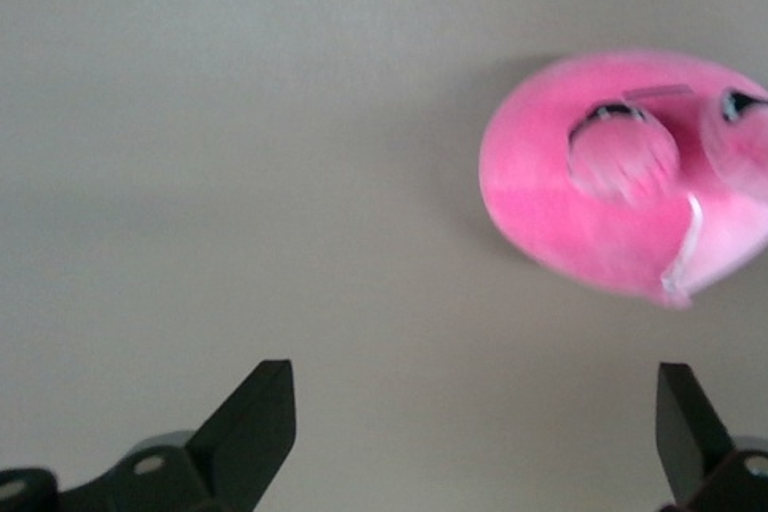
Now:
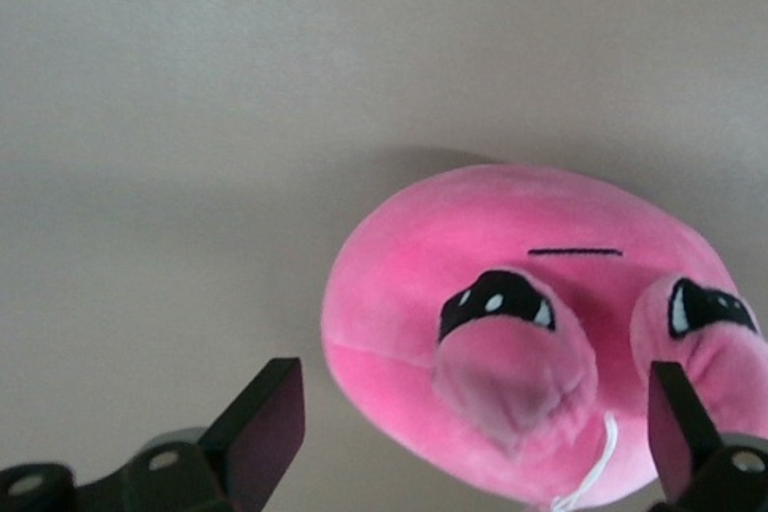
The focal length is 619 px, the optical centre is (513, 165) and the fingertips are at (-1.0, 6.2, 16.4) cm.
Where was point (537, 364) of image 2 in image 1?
[635, 136]
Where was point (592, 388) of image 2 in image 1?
[674, 156]
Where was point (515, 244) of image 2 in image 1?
[613, 90]
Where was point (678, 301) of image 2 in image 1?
[727, 100]
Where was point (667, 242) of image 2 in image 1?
[723, 76]
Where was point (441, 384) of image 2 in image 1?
[575, 174]
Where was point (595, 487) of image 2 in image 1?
[690, 259]
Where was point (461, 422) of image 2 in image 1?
[590, 206]
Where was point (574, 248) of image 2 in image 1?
[655, 88]
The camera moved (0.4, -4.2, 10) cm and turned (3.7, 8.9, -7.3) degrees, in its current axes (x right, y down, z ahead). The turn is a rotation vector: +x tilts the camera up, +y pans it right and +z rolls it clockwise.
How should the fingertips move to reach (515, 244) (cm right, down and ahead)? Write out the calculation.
Match in image 1: (613, 90)
Lens distortion: small
Corrected for the turn = (613, 90) rotated by (-3.7, -8.9, 7.3) degrees = (522, 138)
Disparity in y = 138 - 244 = -106 px
Pixels from centre = 138 - 165 = -27 px
Depth = (focal length × move down - pixels from centre × move ahead) / disparity = (619 × (-4.2) - (-27) × 10) / (-106) = (-2599.8 - (-270)) / (-106) = -2329.8 / (-106) = 22.0 cm
Right of the camera = (x - centre x) × depth / focal length = (515 - 513) × 22.0 / 619 = 0.1 cm
Down from the camera = (y - centre y) × depth / focal length = (244 - 165) × 22.0 / 619 = 2.8 cm
Offset = (right, down, depth) - fingertips = (0.1, 2.8, 22.0) - (-1.0, 6.2, 16.4) = (1.1, -3.4, 5.6) cm
Would the fingertips close on that exact spot? no
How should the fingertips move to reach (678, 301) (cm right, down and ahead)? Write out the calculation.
Match in image 1: (727, 100)
Lens distortion: small
Corrected for the turn = (727, 100) rotated by (-3.7, -8.9, 7.3) degrees = (627, 162)
Disparity in y = 162 - 301 = -139 px
Pixels from centre = 162 - 165 = -3 px
Depth = (focal length × move down - pixels from centre × move ahead) / disparity = (619 × (-4.2) - (-3) × 10) / (-139) = (-2599.8 - (-30)) / (-139) = -2569.8 / (-139) = 18.5 cm
Right of the camera = (x - centre x) × depth / focal length = (678 - 513) × 18.5 / 619 = 4.9 cm
Down from the camera = (y - centre y) × depth / focal length = (301 - 165) × 18.5 / 619 = 4.1 cm
Offset = (right, down, depth) - fingertips = (4.9, 4.1, 18.5) - (-1.0, 6.2, 16.4) = (5.9, -2.1, 2.1) cm
Would the fingertips close on that exact spot? no
